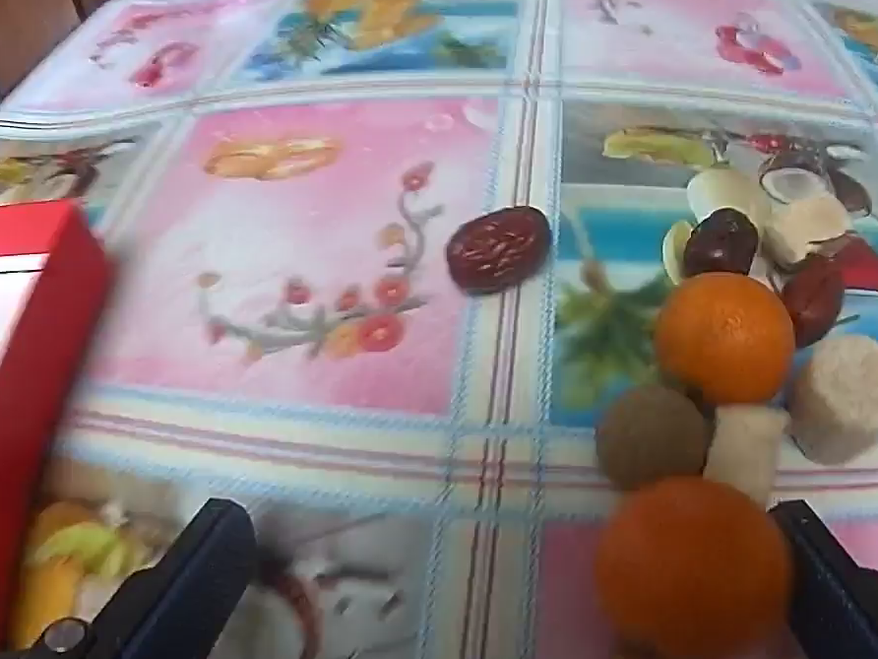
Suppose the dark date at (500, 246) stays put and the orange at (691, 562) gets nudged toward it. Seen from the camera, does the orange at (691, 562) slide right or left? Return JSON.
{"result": "left"}
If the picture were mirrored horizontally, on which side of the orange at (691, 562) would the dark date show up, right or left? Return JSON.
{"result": "right"}
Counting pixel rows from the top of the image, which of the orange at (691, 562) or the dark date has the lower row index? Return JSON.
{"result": "the dark date"}
